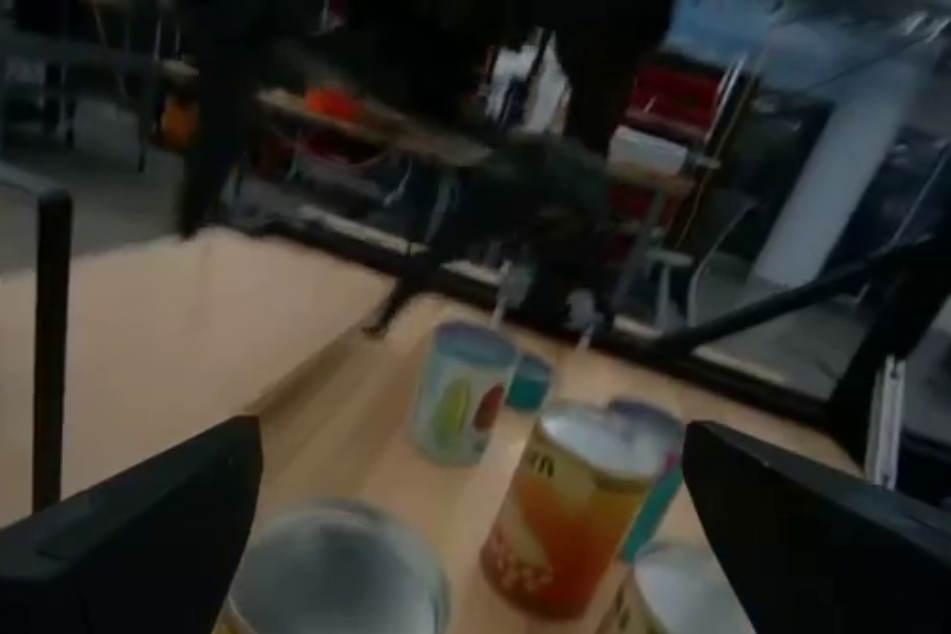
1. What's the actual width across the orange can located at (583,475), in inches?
About 2.3 in.
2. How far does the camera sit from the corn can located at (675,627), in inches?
8.0 in or so.
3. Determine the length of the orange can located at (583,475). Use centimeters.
Roughly 11.2 cm at its longest.
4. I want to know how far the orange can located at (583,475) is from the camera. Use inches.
11.2 in or so.
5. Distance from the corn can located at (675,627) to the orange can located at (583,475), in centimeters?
Just about 8.9 cm.
